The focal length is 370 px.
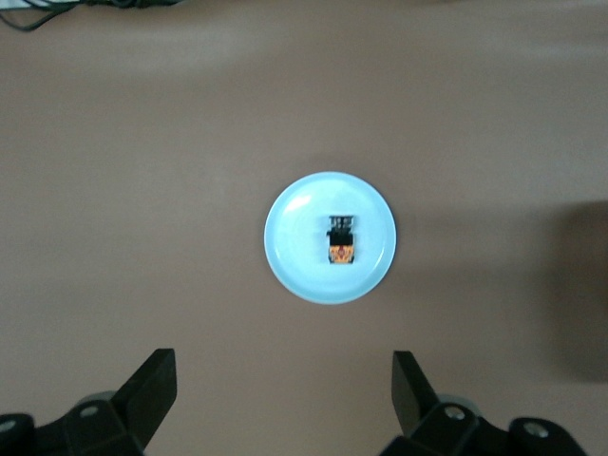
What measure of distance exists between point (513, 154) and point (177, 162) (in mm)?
482

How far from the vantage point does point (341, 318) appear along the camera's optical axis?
1.785 feet

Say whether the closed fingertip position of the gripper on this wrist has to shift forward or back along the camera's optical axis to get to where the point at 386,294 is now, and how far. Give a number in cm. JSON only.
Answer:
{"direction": "forward", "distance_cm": 37.2}

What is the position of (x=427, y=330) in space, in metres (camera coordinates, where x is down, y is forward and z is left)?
(0.143, 0.534, -0.175)

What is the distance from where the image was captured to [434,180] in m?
0.518

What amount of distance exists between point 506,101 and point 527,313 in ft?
0.978

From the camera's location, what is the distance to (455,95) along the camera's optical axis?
1.665 feet

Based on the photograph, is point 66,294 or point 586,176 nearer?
point 586,176

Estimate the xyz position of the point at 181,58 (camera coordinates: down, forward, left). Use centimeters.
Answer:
(-25.6, 53.8, 18.4)

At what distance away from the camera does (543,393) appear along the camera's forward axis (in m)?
0.525

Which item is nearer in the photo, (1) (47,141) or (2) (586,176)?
(2) (586,176)

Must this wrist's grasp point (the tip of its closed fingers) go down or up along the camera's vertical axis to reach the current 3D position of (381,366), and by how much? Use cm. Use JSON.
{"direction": "down", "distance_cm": 13.6}

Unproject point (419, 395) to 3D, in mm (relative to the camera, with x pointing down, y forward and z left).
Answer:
(52, 116, -36)

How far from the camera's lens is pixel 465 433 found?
0.314 ft

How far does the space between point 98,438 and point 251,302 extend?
469 mm

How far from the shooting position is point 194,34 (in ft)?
1.752

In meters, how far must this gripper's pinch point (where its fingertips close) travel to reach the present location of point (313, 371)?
0.417

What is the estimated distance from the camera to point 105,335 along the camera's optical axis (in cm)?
57.9

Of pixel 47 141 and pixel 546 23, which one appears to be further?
pixel 47 141

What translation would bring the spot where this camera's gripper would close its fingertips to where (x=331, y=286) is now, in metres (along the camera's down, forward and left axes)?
(0.016, 0.370, -0.045)

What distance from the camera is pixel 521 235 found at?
0.513 meters

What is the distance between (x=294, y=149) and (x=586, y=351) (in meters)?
0.504

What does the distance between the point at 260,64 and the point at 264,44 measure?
0.028 m

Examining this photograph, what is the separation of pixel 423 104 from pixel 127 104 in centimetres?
43.4

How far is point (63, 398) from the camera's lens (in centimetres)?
59.3
